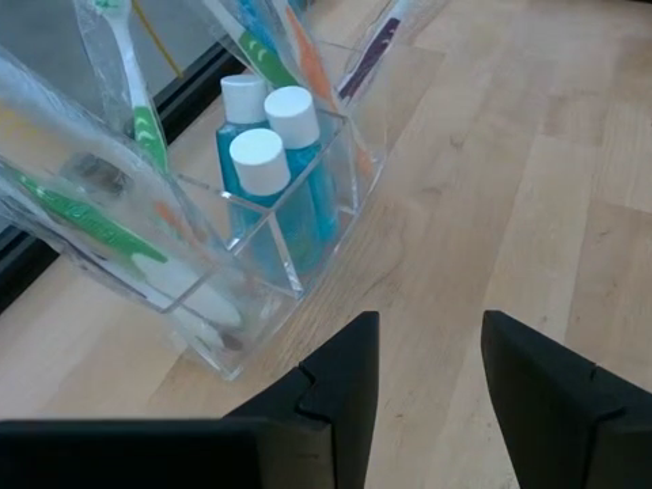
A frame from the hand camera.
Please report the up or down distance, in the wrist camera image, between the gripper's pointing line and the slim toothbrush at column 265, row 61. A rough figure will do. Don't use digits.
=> up seven centimetres
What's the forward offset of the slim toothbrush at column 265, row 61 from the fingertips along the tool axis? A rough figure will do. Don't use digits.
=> fourteen centimetres
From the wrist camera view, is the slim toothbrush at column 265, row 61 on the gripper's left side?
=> yes
